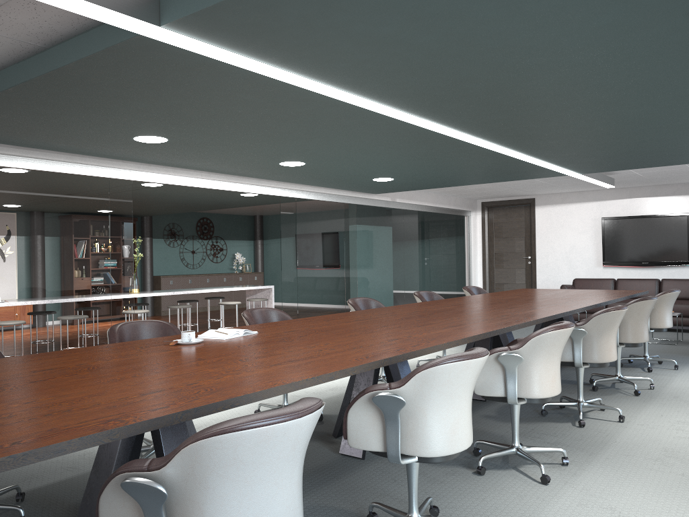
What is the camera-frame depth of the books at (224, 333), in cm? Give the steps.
Edge pixels: (201, 334), (257, 333)
Physical span across the view ≈ 29.4 cm
Span in the image = sqrt((257 - 201)^2 + (334 - 333)^2) = 56 px
Focal length ≈ 600 px
Depth = focal length * physical span / span in the image = 600 * 29.4 / 56 = 315.0 cm
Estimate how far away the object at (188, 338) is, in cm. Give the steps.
Edge pixels: (173, 340), (203, 340)
Physical span across the view ≈ 14.5 cm
Span in the image = 203 - 173 = 30 px
Depth = focal length * physical span / span in the image = 600 * 14.5 / 30 = 290.0 cm
